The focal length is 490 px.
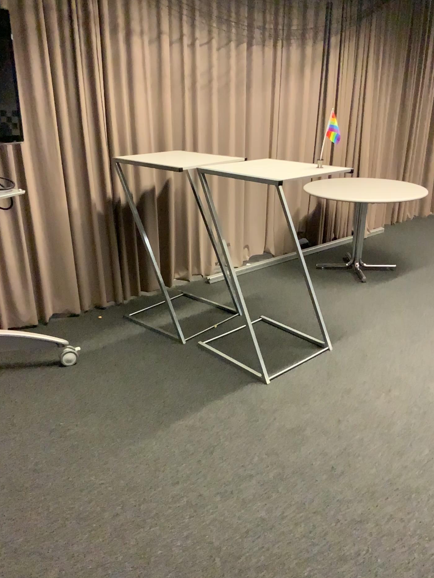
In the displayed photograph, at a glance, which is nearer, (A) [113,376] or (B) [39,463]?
(B) [39,463]

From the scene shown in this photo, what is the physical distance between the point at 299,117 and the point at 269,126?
1.14ft

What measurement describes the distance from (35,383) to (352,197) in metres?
2.53

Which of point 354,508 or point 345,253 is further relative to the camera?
point 345,253

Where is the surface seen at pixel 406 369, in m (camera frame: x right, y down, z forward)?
(1.07, 0.46, 2.81)

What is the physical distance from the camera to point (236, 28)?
3.72 meters

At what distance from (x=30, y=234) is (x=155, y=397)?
4.43 ft

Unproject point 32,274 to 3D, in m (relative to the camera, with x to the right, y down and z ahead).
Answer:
(-1.20, -0.10, 3.21)

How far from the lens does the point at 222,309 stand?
3.58 metres

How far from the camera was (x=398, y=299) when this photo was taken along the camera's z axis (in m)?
3.75

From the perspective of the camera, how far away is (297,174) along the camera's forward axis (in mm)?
2525

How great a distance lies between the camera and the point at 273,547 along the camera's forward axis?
172 cm

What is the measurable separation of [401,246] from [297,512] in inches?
146

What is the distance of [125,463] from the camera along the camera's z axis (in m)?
2.10

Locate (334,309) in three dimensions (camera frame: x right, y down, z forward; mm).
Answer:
(853, 146, 3593)

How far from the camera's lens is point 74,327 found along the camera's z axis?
3296 millimetres

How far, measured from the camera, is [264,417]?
240 centimetres

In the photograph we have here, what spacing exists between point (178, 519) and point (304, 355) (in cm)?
138

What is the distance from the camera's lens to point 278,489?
196 centimetres

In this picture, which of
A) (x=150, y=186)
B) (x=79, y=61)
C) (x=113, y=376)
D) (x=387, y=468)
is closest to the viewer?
(x=387, y=468)

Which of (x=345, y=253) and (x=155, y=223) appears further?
(x=345, y=253)

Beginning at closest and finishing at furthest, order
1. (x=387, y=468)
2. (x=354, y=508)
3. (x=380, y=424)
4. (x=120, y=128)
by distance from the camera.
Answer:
(x=354, y=508), (x=387, y=468), (x=380, y=424), (x=120, y=128)

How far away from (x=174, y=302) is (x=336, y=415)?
1.67 m
